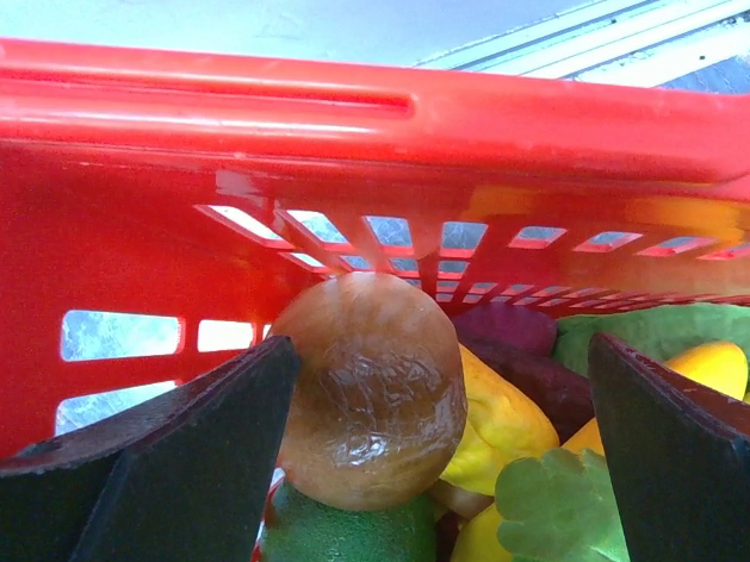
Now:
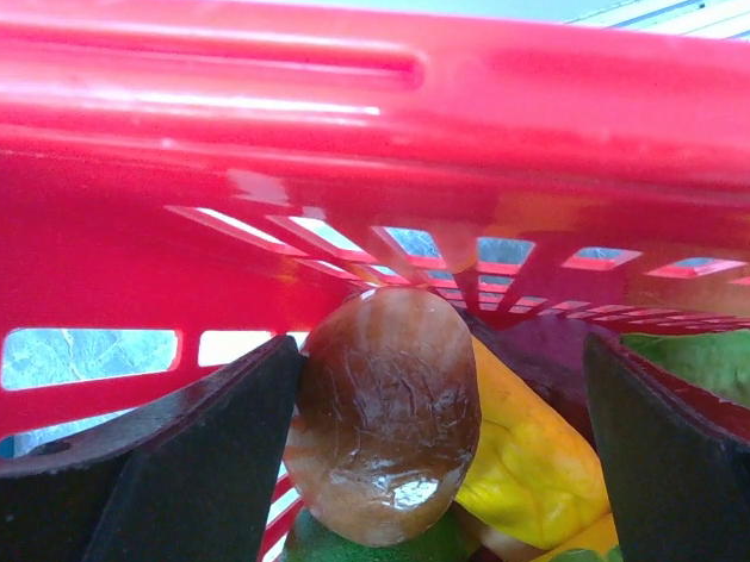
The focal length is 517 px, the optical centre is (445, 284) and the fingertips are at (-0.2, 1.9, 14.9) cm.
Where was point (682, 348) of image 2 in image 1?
[616, 324]
